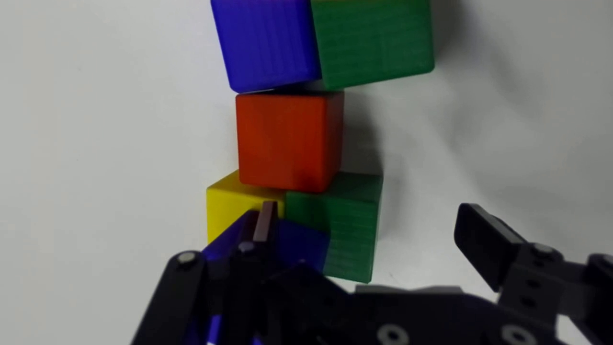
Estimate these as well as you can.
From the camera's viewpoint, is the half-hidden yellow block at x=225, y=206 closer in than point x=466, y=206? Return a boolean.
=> false
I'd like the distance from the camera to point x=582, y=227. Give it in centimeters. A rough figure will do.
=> Point x=582, y=227 sits about 19 centimeters away.
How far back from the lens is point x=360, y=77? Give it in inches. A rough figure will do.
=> Close to 6 inches.
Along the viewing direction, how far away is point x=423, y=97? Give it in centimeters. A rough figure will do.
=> Estimated at 19 centimeters.
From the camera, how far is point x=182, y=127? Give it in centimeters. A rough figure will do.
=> 25 centimeters from the camera.
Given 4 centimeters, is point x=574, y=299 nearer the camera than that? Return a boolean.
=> false
